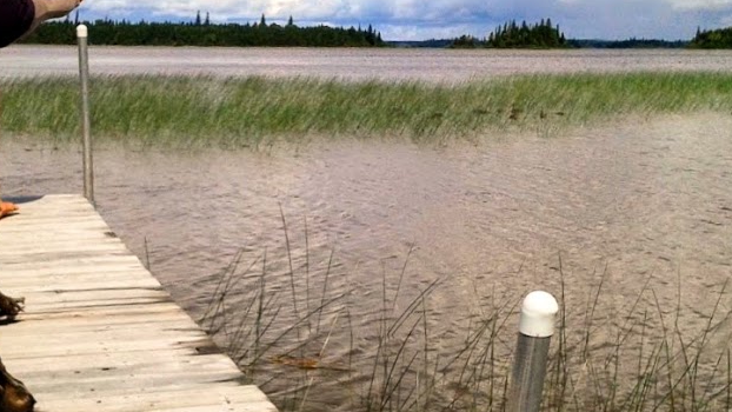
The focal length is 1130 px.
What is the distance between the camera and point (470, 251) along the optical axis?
31.6 ft

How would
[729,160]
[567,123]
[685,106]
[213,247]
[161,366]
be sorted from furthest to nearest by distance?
[685,106]
[567,123]
[729,160]
[213,247]
[161,366]

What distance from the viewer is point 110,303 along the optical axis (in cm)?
528

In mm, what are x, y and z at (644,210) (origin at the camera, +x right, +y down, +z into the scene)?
(2886, 37, 12024)

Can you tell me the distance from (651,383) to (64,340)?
312 cm

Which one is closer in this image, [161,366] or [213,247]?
[161,366]

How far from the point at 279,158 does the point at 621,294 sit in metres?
7.46

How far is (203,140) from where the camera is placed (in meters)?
16.3

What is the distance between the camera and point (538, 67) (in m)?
51.2

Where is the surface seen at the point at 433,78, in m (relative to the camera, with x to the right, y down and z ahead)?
(2.13, -4.04, 35.86)

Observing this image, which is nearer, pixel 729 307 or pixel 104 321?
pixel 104 321

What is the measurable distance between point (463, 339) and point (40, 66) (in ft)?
117

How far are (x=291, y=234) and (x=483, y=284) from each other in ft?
7.28

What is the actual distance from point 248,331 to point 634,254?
4.04 metres

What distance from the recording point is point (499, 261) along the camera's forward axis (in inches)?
363

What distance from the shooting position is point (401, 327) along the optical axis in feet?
23.6

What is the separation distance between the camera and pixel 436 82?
30036 millimetres

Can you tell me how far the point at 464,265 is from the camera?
905 centimetres

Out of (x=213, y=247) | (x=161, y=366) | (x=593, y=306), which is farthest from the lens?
(x=213, y=247)

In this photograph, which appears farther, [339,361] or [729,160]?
[729,160]

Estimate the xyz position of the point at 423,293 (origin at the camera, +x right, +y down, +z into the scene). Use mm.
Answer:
(395, 610, 7981)

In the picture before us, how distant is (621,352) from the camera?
6.74 m

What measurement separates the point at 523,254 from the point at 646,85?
65.4 feet
